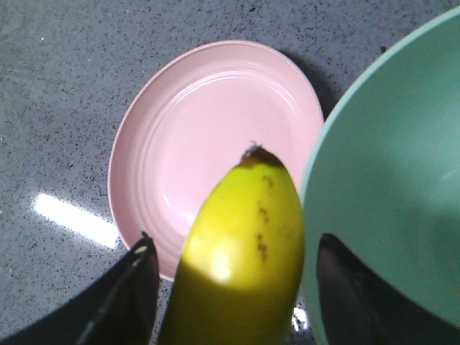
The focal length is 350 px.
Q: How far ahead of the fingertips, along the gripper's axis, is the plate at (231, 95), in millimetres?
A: 204 mm
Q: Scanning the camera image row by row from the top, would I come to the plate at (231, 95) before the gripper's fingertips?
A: yes
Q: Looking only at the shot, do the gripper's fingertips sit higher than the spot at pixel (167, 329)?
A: yes
